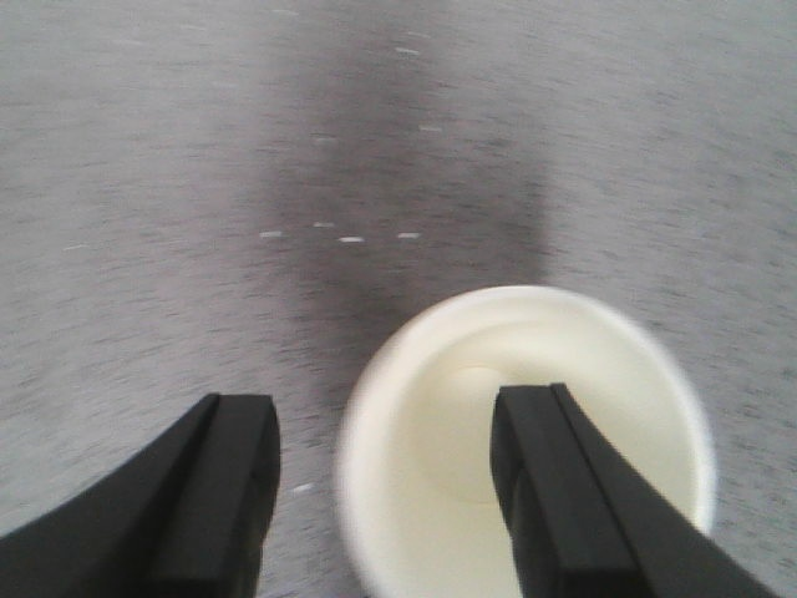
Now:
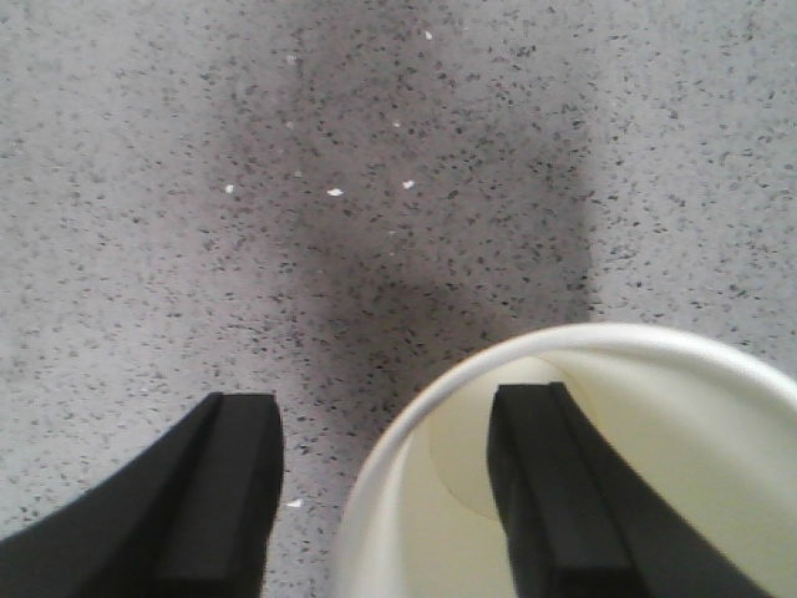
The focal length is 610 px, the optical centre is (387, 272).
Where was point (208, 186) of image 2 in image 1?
[254, 231]
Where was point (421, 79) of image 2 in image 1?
[421, 158]
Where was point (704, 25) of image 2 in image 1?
[630, 129]
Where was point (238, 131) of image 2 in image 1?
[281, 191]
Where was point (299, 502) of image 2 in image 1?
[307, 486]
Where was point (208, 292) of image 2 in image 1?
[245, 313]
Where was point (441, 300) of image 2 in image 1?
hidden
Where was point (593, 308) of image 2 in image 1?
hidden
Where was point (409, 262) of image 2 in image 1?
[403, 294]
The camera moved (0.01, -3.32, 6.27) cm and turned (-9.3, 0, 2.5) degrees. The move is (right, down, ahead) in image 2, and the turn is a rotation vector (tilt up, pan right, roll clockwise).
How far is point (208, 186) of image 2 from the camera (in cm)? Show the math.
Match in image 1: (254, 231)
Lens distortion: small
Corrected for the turn = (254, 231) rotated by (9.3, 0, -2.5) degrees = (247, 136)
Disparity in y = 136 - 186 = -50 px
Pixels from centre = 136 - 272 = -136 px
Depth = (focal length · move down - pixels from centre · move ahead) / disparity = (610 · (-3.32) - (-136) · 6.27) / (-50) = (-2025.2 - (-852.72)) / (-50) = -1172.48 / (-50) = 23.4 cm
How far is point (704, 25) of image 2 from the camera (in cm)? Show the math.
Match in image 1: (630, 129)
Lens distortion: small
Corrected for the turn = (630, 129) rotated by (9.3, 0, -2.5) degrees = (634, 8)
Disparity in x = 634 - 704 = -70 px
Pixels from centre = 634 - 387 = 247 px
Depth = (focal length · move right - pixels from centre · move ahead) / disparity = (610 · 0.01 - 247 · 6.27) / (-70) = (6.1 - 1548.69) / (-70) = -1542.59 / (-70) = 22.0 cm
